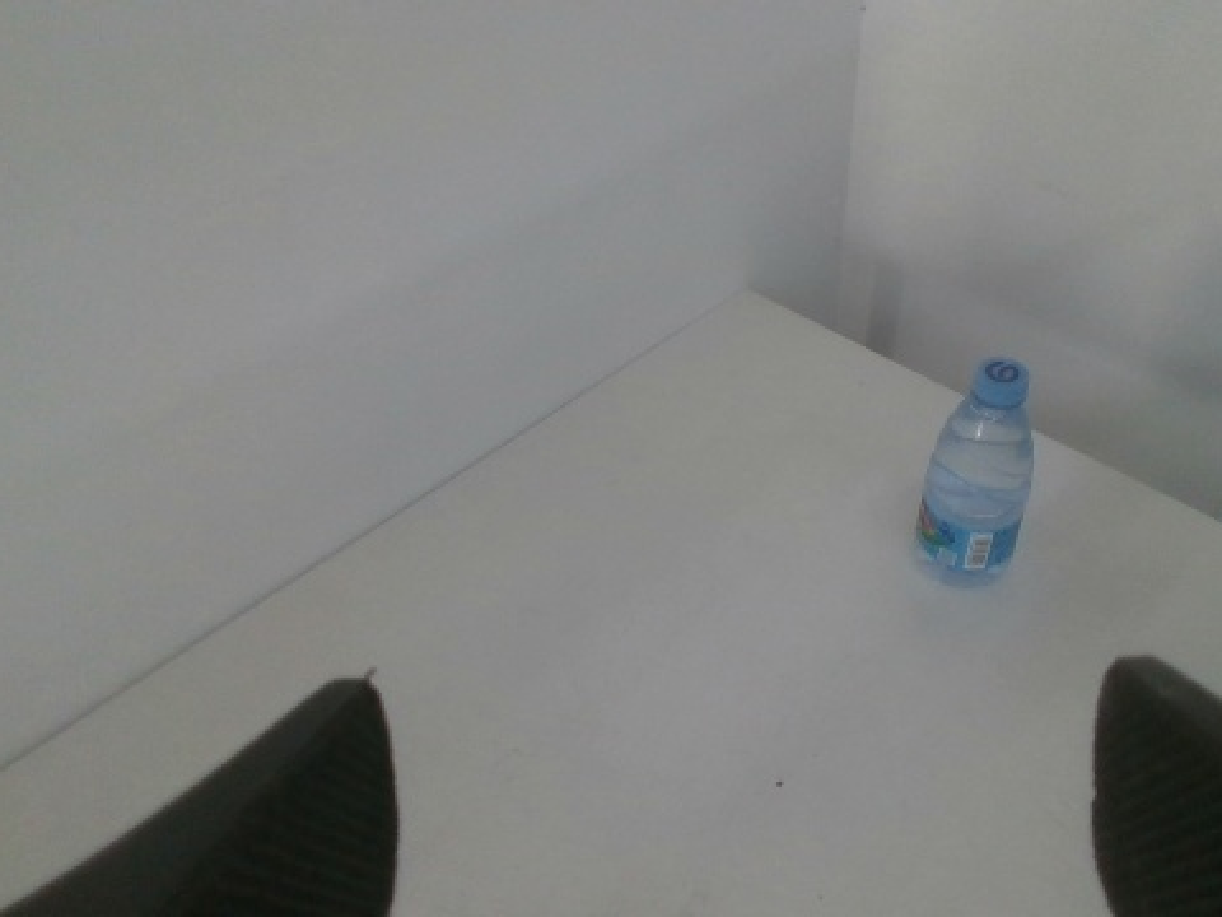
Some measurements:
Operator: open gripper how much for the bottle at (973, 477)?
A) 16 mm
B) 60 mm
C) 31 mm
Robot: B
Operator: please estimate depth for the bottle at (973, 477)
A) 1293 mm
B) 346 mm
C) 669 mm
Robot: C
